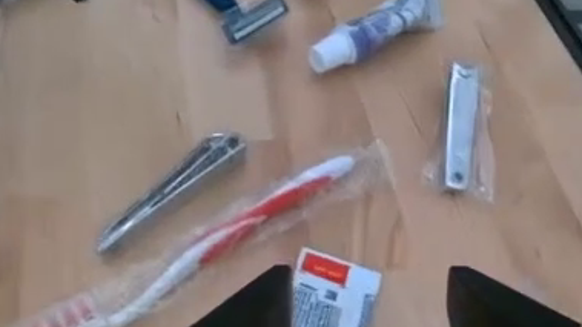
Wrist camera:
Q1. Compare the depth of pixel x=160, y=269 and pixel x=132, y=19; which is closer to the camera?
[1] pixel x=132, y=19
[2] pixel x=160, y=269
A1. [2] pixel x=160, y=269

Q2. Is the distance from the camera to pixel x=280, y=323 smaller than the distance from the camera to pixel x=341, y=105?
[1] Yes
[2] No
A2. [1] Yes

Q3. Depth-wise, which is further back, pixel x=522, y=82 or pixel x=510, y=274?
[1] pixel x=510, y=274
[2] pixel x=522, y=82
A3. [2] pixel x=522, y=82

